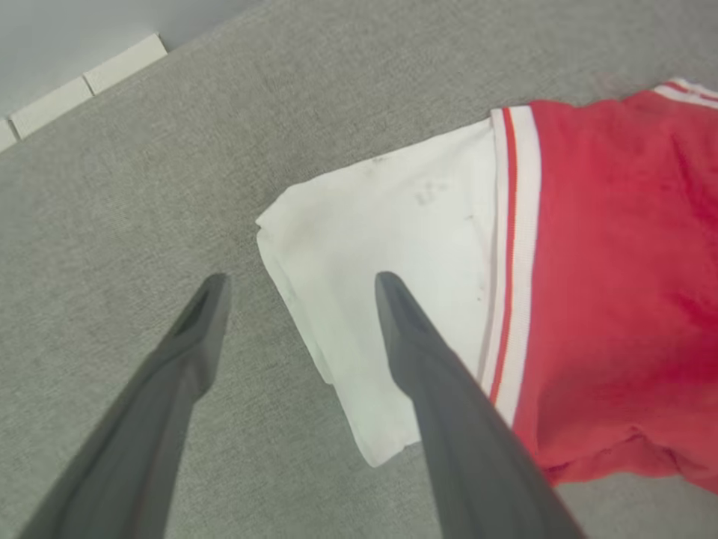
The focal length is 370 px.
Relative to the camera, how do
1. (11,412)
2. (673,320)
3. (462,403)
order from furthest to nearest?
(673,320) > (11,412) > (462,403)

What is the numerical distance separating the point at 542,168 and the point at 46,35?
0.373m

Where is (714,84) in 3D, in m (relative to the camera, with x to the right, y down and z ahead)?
(0.210, -0.109, 0.221)

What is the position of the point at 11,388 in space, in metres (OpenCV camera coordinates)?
(-0.168, 0.058, 0.157)

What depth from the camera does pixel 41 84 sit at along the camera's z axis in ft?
0.937

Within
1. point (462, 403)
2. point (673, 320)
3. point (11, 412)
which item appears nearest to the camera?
point (462, 403)

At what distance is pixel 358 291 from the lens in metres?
0.181

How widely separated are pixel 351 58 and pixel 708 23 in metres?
0.224

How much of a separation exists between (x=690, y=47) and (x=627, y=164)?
0.099 meters

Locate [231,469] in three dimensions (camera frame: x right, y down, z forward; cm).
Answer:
(-6.0, 9.5, 16.9)

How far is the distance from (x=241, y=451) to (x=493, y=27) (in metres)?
0.260

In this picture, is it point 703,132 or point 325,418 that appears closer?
point 325,418

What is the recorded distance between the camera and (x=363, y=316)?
18.1 centimetres

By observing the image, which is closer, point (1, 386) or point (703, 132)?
point (1, 386)

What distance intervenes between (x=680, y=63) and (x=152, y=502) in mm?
318

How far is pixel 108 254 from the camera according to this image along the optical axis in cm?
16.8

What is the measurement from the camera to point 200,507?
16.6 centimetres

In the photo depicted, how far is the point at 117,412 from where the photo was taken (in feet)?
0.200

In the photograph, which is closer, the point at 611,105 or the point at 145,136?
the point at 145,136

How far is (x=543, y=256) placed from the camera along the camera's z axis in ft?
0.618

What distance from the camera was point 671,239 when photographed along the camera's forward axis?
0.651ft

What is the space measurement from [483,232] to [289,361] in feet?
0.373

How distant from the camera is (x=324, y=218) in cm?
18.1
